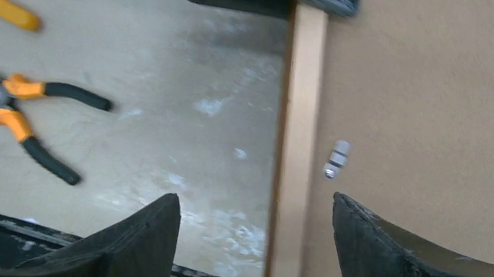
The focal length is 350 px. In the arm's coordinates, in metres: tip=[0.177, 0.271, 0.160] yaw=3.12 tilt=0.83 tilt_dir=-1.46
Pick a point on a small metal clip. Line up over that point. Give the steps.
Small metal clip: at (337, 161)
Going straight down, the gripper lands at: (280, 175)
Error right in the picture ≈ 0.038 m
Error up in the picture ≈ 0.016 m
Picture right, in the arm's axes = (cos(yaw), sin(yaw)) = (cos(3.12), sin(3.12)) = (-1.000, 0.022)
Picture up, in the arm's axes = (-sin(yaw), cos(yaw)) = (-0.022, -1.000)
Move = error right · picture right + error up · picture up = 0.038 · (-1.000, 0.022) + 0.016 · (-0.022, -1.000) = (-0.038, -0.015) m
Target = tip + move = (0.177, 0.271) + (-0.038, -0.015) = (0.139, 0.256) m
Distance to move = √((-0.038)² + (-0.015)²) = 0.041 m
Lined up before moving (within 0.02 m)? 0.041 ≥ 0.02, so no
